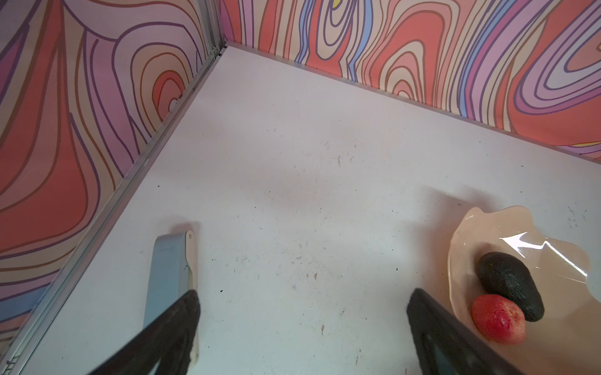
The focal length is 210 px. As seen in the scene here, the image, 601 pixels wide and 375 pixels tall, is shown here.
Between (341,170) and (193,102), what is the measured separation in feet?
1.04

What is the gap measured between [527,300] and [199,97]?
624 millimetres

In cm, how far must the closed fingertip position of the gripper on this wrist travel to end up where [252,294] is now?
23.3

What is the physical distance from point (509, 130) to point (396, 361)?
598 mm

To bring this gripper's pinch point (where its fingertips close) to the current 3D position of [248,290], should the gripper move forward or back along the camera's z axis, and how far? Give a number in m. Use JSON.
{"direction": "forward", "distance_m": 0.203}

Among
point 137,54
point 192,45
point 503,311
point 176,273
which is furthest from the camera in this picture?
point 192,45

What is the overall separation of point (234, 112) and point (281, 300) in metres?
0.33

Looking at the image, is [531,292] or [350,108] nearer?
[531,292]

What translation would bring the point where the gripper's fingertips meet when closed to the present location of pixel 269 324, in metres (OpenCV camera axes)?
(-0.043, 0.127, 0.190)

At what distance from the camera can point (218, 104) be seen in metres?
0.42

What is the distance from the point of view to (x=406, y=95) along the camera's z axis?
536 mm

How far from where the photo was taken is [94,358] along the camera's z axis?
245mm

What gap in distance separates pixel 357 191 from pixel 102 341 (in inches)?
15.89

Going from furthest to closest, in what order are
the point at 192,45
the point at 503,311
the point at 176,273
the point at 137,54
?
1. the point at 192,45
2. the point at 137,54
3. the point at 503,311
4. the point at 176,273

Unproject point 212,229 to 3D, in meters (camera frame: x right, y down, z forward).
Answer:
(-0.137, 0.066, 0.324)

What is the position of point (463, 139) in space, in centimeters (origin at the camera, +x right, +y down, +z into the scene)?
(37.1, -9.6, 48.4)

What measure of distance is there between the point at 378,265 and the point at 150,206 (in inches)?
14.50

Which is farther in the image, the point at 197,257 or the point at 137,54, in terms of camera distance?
the point at 137,54

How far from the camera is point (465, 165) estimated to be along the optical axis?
45.3 centimetres

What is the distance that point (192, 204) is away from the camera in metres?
0.34

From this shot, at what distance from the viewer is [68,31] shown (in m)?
0.25

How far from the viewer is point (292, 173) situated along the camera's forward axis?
0.38 metres

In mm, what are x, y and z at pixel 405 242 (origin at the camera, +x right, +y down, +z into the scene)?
(178, 94, 361)

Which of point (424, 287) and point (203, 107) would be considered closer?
point (424, 287)

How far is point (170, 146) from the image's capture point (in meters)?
0.37

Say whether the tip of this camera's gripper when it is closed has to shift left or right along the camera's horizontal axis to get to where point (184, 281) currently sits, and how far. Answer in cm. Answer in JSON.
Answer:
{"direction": "left", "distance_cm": 14.2}

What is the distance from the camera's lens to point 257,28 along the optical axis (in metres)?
0.49
